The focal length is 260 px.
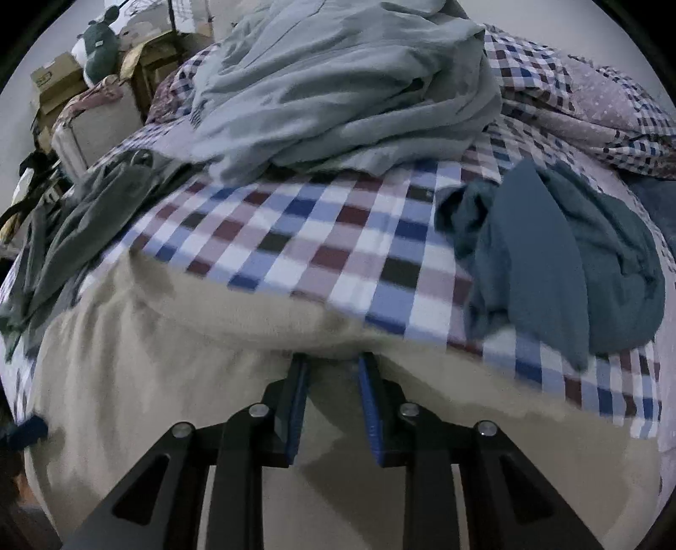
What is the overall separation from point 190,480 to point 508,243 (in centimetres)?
17.3

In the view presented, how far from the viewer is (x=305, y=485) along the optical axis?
9.7 cm

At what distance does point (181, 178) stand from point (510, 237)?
0.36 meters

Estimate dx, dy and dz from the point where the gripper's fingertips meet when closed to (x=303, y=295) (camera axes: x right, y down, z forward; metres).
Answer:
(-0.020, -0.035, 0.035)

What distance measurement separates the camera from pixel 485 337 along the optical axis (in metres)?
0.14

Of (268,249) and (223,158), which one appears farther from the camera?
(223,158)

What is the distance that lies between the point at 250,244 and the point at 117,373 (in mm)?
146

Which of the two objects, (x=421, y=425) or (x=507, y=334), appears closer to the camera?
(x=421, y=425)

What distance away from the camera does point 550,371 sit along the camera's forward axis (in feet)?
0.40

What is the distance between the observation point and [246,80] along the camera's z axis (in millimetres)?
217

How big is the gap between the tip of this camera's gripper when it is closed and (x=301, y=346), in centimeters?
2.1

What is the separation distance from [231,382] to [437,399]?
108mm

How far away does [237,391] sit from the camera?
125mm

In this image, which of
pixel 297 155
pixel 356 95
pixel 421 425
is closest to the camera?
pixel 421 425

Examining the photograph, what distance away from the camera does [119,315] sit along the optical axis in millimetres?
147

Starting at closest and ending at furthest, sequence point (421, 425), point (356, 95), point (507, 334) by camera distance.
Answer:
point (421, 425), point (507, 334), point (356, 95)

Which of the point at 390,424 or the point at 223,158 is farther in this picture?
the point at 223,158

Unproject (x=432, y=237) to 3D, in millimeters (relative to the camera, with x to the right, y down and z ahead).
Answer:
(77, -44, 190)

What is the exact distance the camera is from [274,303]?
0.494 feet

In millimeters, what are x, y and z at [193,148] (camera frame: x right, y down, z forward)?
(-192, -200, 280)

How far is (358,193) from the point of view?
22.9 cm

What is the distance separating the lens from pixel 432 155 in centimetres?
23.3

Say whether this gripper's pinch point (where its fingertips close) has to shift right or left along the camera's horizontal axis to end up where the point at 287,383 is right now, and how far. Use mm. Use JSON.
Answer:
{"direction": "left", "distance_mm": 19}

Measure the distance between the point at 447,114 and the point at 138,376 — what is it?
1.144 feet

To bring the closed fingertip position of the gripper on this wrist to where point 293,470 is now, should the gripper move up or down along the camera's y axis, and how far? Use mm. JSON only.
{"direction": "down", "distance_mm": 47}

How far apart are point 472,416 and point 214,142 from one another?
342 millimetres

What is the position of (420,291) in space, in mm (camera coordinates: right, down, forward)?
(56, -2, 161)
